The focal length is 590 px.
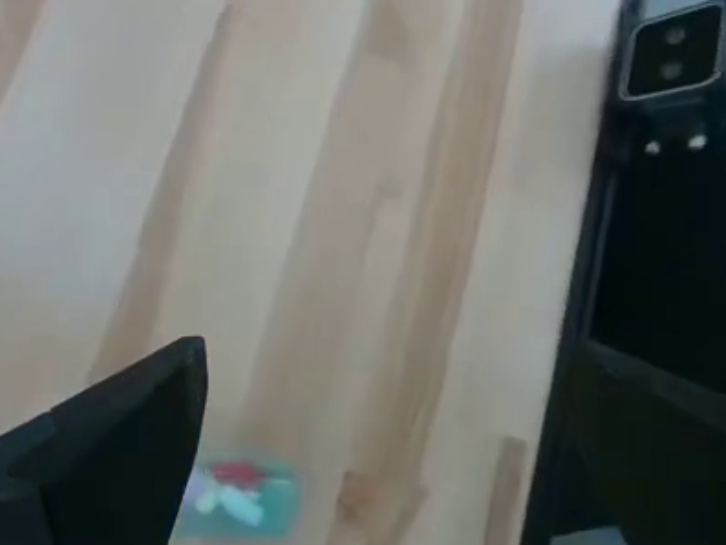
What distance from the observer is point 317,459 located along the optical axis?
7.61 inches

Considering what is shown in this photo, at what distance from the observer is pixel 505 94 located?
24.9cm

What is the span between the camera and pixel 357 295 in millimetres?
204

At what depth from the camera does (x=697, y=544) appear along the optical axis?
7.6cm

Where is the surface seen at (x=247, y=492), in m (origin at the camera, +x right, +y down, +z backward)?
(-0.033, 0.063, -0.169)

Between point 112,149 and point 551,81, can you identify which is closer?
point 112,149

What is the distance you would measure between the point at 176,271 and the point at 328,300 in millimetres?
52

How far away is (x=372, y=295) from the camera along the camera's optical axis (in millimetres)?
207

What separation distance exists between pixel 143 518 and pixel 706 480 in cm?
7.2

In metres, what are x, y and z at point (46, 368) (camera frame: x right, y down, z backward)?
(-0.081, 0.024, -0.147)

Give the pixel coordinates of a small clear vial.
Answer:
(233, 492)

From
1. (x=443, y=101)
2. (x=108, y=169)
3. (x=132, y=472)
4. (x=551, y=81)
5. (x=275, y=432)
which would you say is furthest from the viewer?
(x=551, y=81)

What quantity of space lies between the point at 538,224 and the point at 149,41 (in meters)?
0.173

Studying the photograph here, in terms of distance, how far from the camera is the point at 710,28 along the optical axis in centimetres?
26.2

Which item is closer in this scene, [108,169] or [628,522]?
[628,522]

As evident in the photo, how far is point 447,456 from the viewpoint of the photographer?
0.227 meters

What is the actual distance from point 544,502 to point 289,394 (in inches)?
5.32

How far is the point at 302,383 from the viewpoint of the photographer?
0.191m
